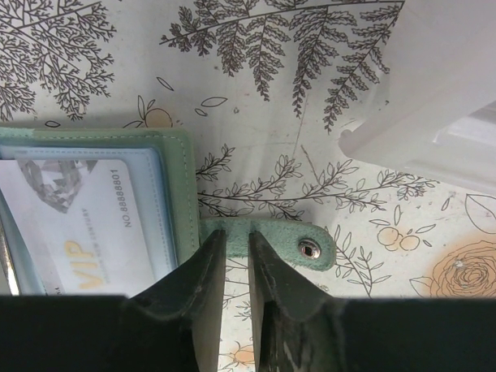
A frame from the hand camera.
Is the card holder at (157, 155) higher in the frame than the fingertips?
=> yes
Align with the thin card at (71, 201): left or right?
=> left
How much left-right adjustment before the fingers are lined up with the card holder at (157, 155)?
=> left: 2.9 cm
